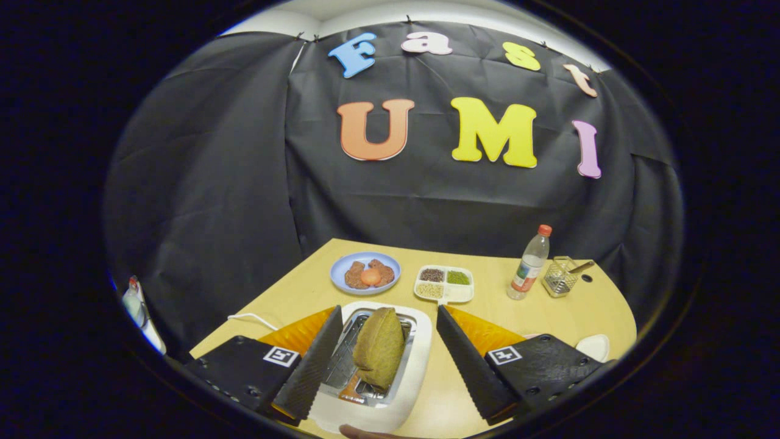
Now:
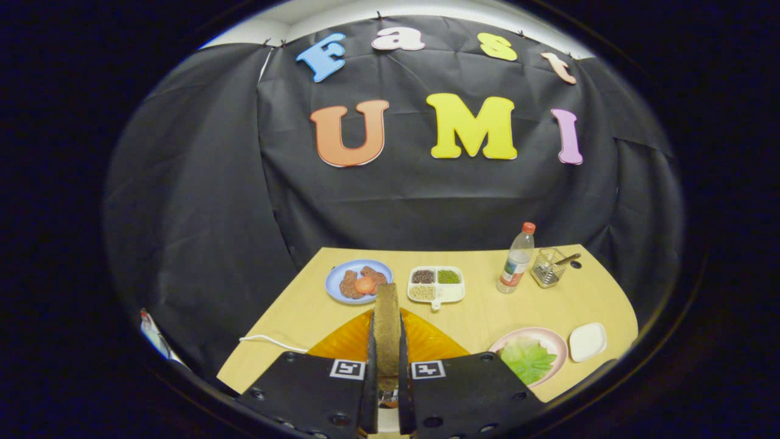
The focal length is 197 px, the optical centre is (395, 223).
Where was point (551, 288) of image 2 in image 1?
[562, 298]
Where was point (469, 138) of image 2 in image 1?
[490, 143]
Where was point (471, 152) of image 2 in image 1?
[492, 157]
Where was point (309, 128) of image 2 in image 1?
[335, 120]
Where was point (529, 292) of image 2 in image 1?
[539, 300]
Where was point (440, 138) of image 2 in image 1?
[462, 141]
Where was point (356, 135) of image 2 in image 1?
[380, 131]
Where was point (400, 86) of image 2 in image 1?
[426, 88]
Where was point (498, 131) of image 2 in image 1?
[519, 138]
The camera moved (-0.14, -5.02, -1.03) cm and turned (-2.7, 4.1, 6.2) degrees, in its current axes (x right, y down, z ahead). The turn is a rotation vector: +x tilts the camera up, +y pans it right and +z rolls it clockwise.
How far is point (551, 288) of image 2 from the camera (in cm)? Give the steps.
Same point in image 1: (562, 298)
Lens distortion: too large to triangulate
Depth by eye ≈ 43.1 cm
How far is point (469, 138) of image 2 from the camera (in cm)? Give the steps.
Same point in image 1: (490, 143)
Lens distortion: too large to triangulate
Depth by eye ≈ 66.8 cm
